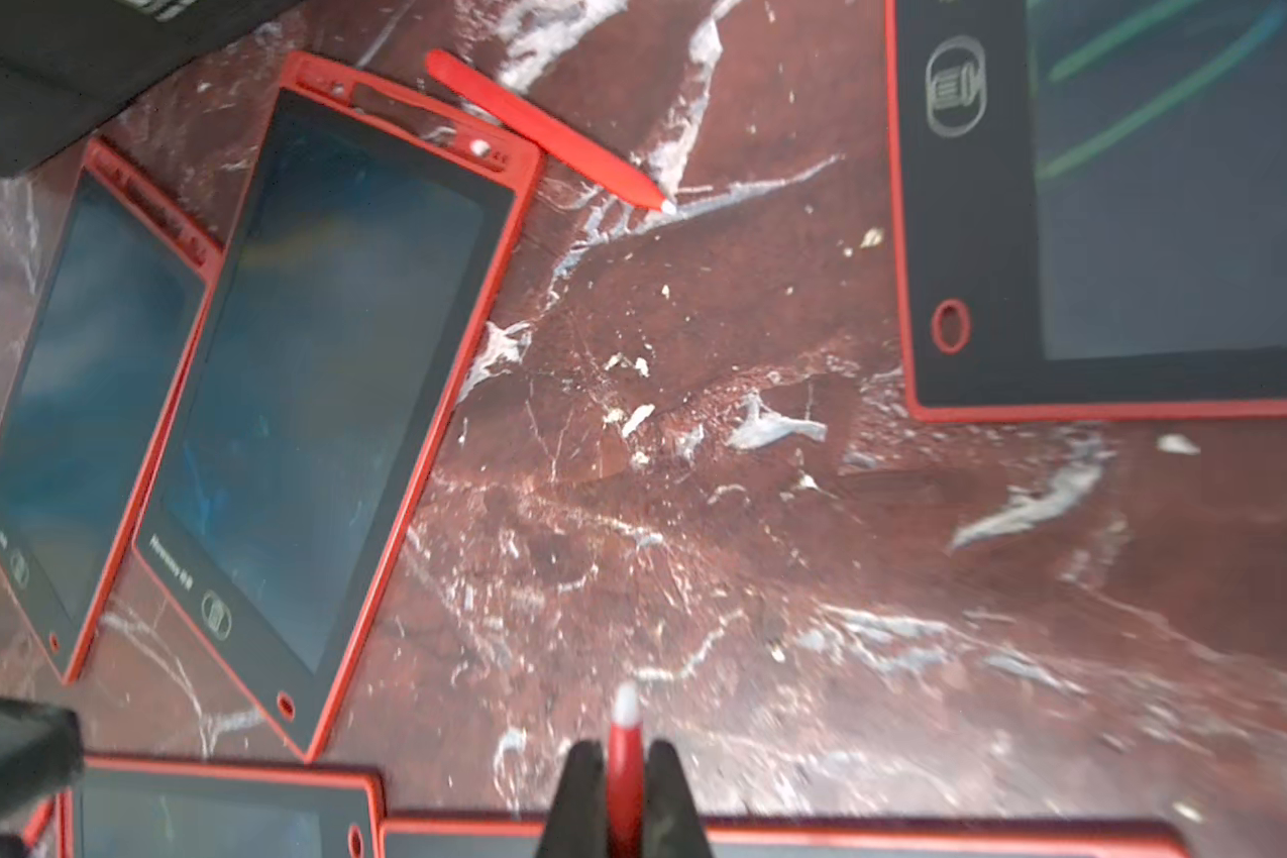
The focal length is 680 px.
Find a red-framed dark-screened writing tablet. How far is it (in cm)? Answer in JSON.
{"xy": [133, 269], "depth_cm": 33.1}
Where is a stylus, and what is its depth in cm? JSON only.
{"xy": [469, 84], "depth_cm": 23.5}
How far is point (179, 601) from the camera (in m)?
0.294
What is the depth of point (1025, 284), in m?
0.150
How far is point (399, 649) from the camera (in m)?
0.238
